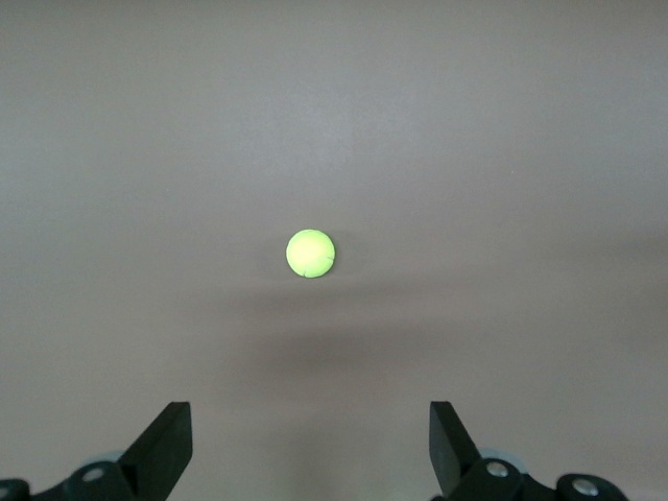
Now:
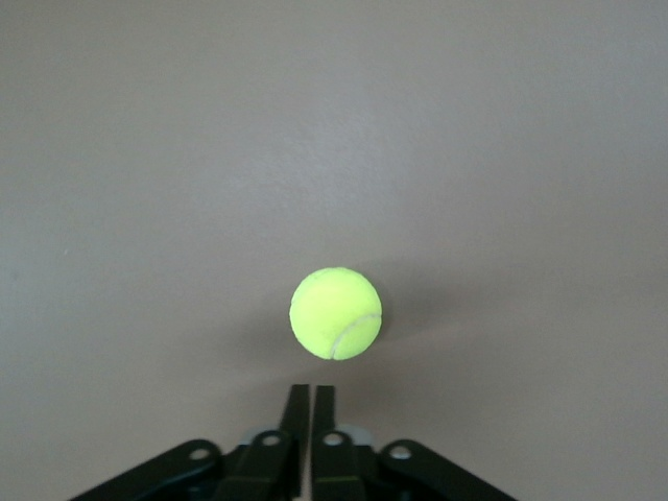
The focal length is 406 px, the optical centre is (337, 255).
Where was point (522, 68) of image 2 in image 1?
[437, 140]
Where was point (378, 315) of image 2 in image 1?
[332, 258]
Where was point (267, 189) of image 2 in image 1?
[286, 180]
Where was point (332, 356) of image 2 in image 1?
[304, 274]
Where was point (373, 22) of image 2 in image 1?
[361, 98]
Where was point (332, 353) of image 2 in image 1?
[304, 273]
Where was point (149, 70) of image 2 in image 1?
[231, 100]
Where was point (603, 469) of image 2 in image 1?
[436, 362]
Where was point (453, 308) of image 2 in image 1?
[374, 263]
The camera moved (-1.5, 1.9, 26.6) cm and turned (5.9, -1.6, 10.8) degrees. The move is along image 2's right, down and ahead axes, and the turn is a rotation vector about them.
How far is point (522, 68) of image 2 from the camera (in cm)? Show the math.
Match in image 1: (437, 140)
Lens distortion: small
Without the rotation = (437, 140) rotated by (-5.9, 1.6, -10.8) degrees = (427, 166)
Parallax in y = 166 - 68 = 98 px
Pixels from centre = 166 - 255 = -89 px
Depth = (focal length * move down - pixels from centre * move ahead) / parallax = (406 * 1.9 - (-89) * 26.6) / 98 = (771.4 - (-2367.4)) / 98 = 3138.8 / 98 = 32.0 cm
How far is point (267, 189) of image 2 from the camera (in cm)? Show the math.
Match in image 1: (286, 180)
Lens distortion: small
Without the rotation = (286, 180) rotated by (-5.9, 1.6, -10.8) degrees = (289, 232)
Parallax in y = 232 - 189 = 43 px
Pixels from centre = 232 - 255 = -23 px
Depth = (focal length * move down - pixels from centre * move ahead) / parallax = (406 * 1.9 - (-23) * 26.6) / 43 = (771.4 - (-611.8)) / 43 = 1383.2 / 43 = 32.2 cm
